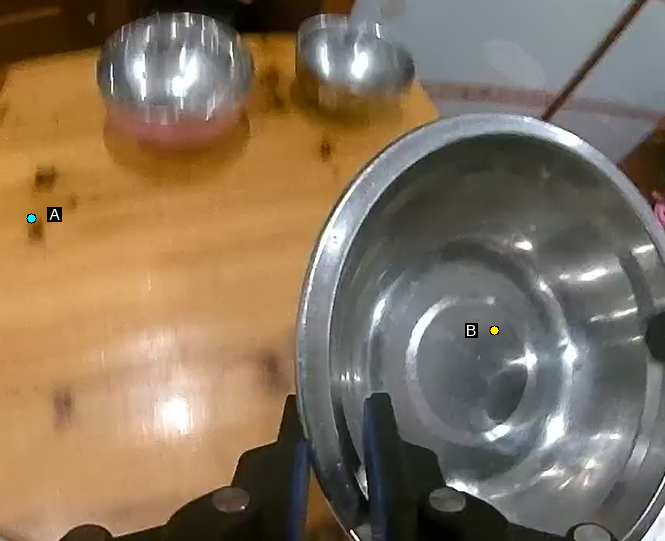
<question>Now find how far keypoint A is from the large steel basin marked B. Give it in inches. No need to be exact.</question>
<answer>About 13 in, straight-line.</answer>
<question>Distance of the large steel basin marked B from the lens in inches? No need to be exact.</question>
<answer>About 7 in from the camera.</answer>
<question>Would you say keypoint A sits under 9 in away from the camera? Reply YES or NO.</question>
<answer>NO</answer>
